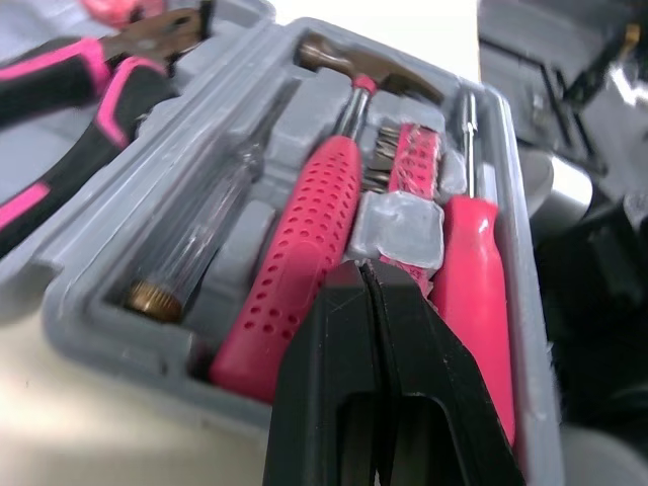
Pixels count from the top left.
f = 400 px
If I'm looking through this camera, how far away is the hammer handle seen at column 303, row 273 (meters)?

0.103

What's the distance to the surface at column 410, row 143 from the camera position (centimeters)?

15.6

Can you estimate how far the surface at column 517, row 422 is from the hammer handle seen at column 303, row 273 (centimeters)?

6.2

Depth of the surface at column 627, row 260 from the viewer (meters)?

0.184

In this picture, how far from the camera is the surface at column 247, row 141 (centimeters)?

13.6

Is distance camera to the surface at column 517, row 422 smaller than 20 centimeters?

Yes

